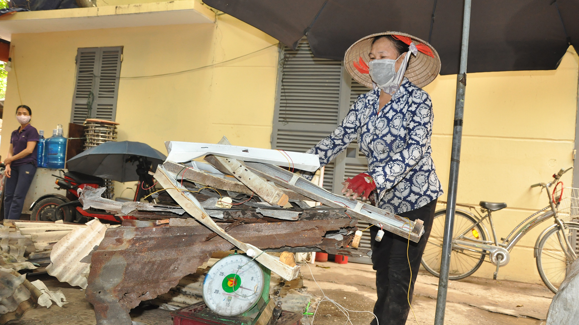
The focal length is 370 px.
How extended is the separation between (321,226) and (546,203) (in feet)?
14.2

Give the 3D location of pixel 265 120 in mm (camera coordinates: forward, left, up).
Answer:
(5656, 362, 639)

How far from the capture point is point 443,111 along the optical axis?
510cm

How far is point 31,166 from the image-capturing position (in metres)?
5.48

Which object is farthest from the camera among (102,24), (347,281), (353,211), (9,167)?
(102,24)

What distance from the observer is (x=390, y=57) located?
7.25ft

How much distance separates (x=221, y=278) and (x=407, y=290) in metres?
1.04

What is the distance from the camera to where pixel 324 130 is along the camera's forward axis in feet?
18.0

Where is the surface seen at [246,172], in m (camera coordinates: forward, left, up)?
(1.74, 0.20, -0.05)

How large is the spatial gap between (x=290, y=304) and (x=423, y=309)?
1.32m

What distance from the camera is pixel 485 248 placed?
4.45 m

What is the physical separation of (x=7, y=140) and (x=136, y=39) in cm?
318

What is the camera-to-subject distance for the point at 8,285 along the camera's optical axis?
2.41 m

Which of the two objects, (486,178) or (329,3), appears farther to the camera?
(486,178)

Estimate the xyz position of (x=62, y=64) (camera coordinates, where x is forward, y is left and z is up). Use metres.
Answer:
(6.89, 4.24, 1.82)

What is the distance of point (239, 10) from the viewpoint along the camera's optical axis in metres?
2.63

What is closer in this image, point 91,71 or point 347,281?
point 347,281

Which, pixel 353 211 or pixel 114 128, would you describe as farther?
pixel 114 128

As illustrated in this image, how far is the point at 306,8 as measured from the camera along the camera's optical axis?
2.72 meters

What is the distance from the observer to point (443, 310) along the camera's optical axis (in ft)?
6.23

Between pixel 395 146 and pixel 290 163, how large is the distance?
2.10ft

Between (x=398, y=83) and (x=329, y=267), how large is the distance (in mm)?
3194

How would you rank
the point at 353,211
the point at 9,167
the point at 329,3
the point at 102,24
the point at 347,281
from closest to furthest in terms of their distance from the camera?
the point at 353,211 < the point at 329,3 < the point at 347,281 < the point at 9,167 < the point at 102,24
